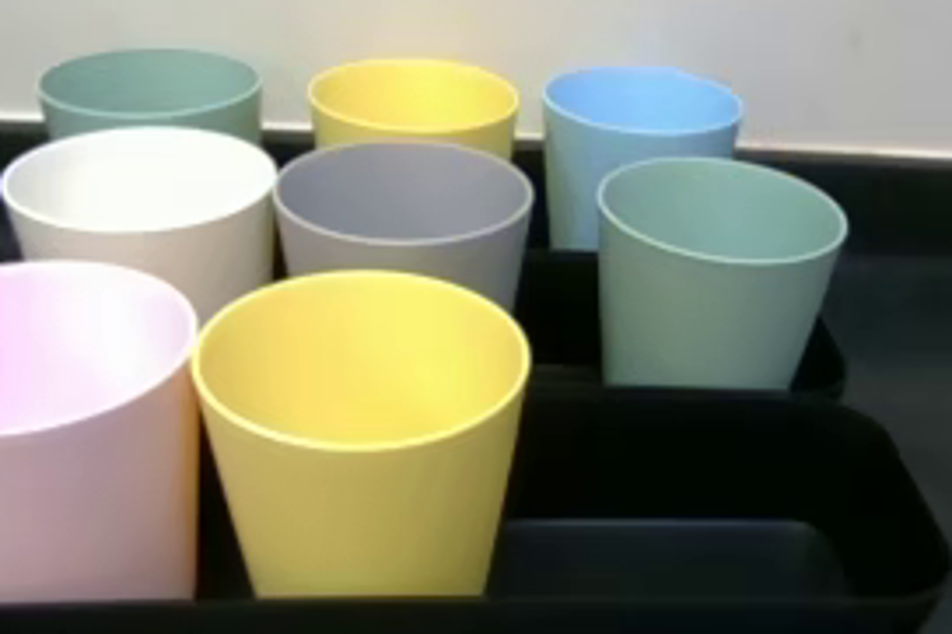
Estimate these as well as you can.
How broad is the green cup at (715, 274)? About 7 cm
